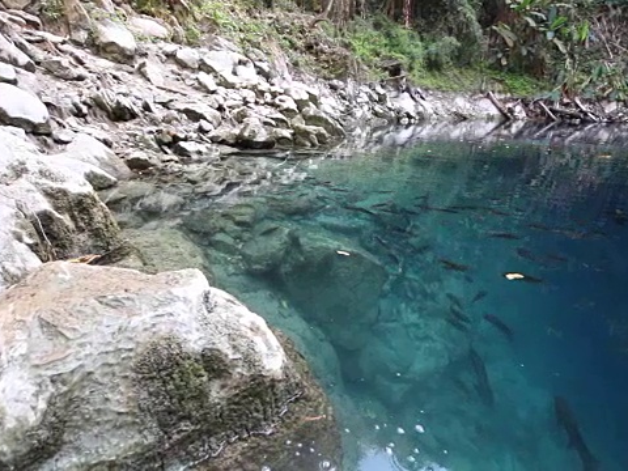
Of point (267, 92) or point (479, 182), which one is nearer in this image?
point (479, 182)

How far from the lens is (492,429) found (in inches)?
99.3

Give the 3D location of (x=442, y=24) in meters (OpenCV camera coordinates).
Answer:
(4.76, -7.81, 18.97)

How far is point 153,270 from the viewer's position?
3.40m

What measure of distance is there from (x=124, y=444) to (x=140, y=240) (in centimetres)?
245

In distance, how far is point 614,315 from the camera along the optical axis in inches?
147

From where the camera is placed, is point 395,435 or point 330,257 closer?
point 395,435

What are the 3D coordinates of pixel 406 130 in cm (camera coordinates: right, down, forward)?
(250, -285, 1391)

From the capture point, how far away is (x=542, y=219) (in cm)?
616

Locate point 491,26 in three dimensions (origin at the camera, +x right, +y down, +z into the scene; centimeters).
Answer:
(680, -800, 1969)

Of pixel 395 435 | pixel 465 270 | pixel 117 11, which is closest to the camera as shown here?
pixel 395 435

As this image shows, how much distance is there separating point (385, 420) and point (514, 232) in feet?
12.0

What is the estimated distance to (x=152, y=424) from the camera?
179cm

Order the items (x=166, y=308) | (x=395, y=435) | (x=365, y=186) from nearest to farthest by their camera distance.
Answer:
(x=166, y=308)
(x=395, y=435)
(x=365, y=186)

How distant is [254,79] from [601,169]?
7.14 m

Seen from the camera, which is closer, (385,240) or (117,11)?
(385,240)

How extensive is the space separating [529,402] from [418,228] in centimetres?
289

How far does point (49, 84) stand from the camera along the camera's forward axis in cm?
631

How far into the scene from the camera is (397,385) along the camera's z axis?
280cm

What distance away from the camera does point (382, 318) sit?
3.59 meters

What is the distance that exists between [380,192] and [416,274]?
2585 millimetres

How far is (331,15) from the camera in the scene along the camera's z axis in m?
16.7

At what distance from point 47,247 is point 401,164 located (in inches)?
266
